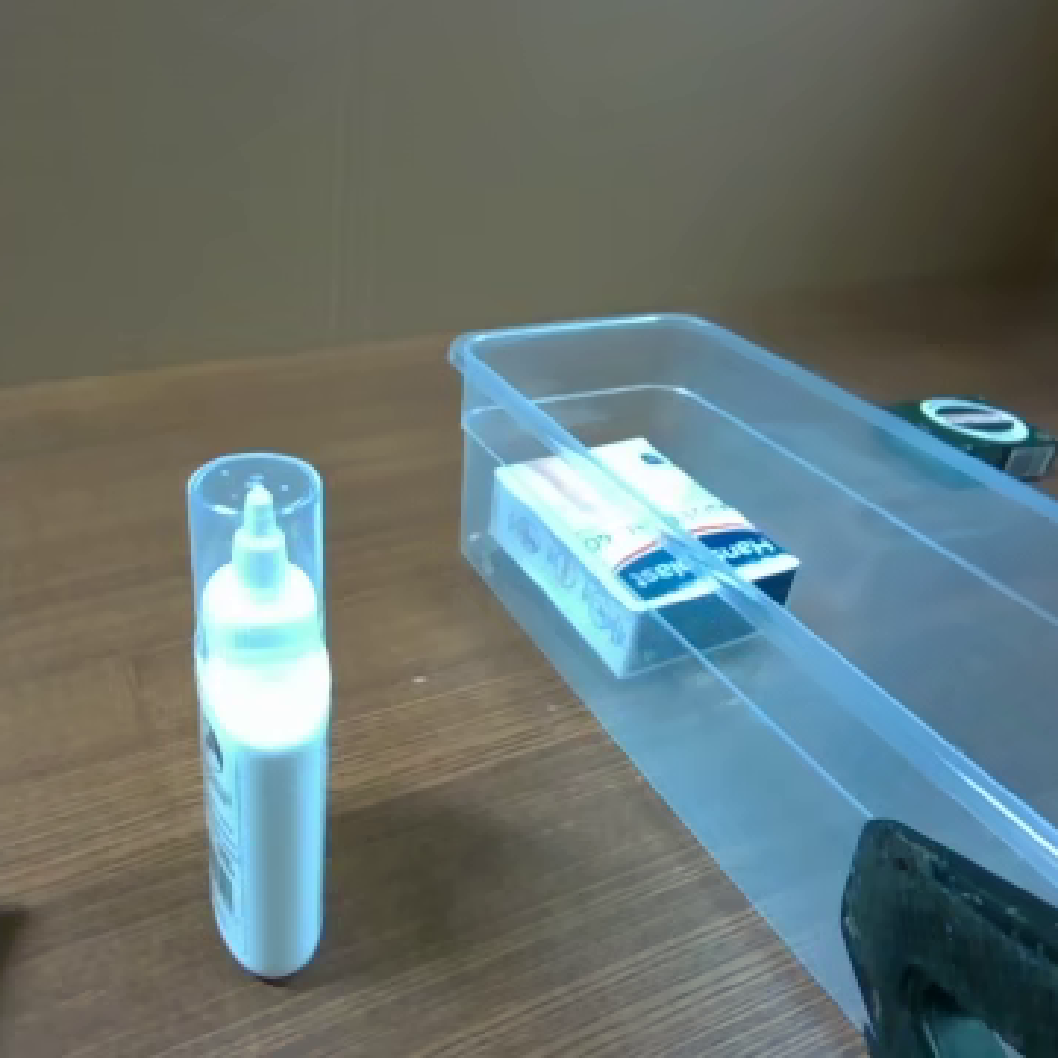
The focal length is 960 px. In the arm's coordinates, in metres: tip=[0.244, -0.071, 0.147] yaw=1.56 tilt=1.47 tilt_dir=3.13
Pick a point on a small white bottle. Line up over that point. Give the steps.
Small white bottle: pixel (257, 501)
Going straight down, the gripper lands: below the image
Gap right in the image ≈ -0.027 m
Gap up in the image ≈ 0.112 m
Image right, in the arm's axes = (cos(yaw), sin(yaw)) = (cos(1.56), sin(1.56)) = (0.011, 1.000)
Image up, in the arm's axes = (-sin(yaw), cos(yaw)) = (-1.000, 0.011)
Move = gap right · image right + gap up · image up = -0.027 · (0.011, 1.000) + 0.112 · (-1.000, 0.011) = (-0.112, -0.026) m
Goal = tip + move = (0.244, -0.071) + (-0.112, -0.026) = (0.132, -0.097) m
Distance to move = √((-0.112)² + (-0.026)²) = 0.115 m
Already lined up (within 0.02 m)? 0.115 ≥ 0.02, so no
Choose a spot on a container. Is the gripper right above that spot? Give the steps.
Container: pixel (1000, 689)
Going straight down, the gripper lands: below the image
Gap right in the image ≈ 0.220 m
Gap up in the image ≈ 0.190 m
Image right, in the arm's axes = (cos(yaw), sin(yaw)) = (cos(1.56), sin(1.56)) = (0.011, 1.000)
Image up, in the arm's axes = (-sin(yaw), cos(yaw)) = (-1.000, 0.011)
Move = gap right · image right + gap up · image up = 0.220 · (0.011, 1.000) + 0.190 · (-1.000, 0.011) = (-0.188, 0.222) m
Goal = tip + move = (0.244, -0.071) + (-0.188, 0.222) = (0.056, 0.151) m
Distance to move = √((-0.188)² + 0.222²) = 0.291 m
Lined up (within 0.02 m)? 0.291 ≥ 0.02, so no
